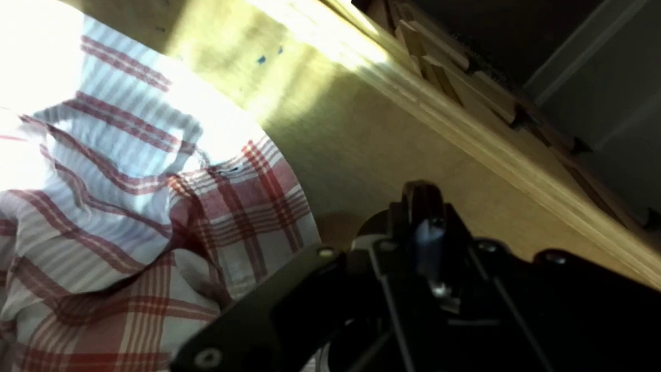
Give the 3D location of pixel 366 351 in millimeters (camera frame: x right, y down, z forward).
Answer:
(8, 36, 88)

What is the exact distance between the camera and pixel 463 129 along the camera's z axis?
237 mm

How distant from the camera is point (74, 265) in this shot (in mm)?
206

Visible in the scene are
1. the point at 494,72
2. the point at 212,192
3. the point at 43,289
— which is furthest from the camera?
the point at 494,72

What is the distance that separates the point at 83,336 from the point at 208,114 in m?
0.123

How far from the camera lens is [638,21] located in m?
0.704

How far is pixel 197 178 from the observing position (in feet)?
0.783

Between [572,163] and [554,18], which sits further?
[554,18]

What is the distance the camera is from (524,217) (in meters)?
0.260

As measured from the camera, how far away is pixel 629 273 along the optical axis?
281 millimetres

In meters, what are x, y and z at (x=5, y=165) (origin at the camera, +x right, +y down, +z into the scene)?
(-0.183, -0.011, 0.237)

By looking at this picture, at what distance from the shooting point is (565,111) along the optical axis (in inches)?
29.47

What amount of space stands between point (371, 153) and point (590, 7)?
0.868 meters

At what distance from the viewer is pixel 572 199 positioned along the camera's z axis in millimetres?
260

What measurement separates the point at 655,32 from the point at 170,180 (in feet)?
2.594

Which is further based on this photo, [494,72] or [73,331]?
[494,72]

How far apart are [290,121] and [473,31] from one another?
0.795m

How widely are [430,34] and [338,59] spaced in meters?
0.387

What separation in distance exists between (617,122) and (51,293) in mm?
741

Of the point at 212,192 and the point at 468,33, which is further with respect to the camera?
the point at 468,33

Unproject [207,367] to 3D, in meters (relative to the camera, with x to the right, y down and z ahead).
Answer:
(-0.024, 0.036, 0.081)

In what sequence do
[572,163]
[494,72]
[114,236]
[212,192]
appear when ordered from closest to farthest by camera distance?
[114,236] → [212,192] → [572,163] → [494,72]

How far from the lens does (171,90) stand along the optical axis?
0.699 feet
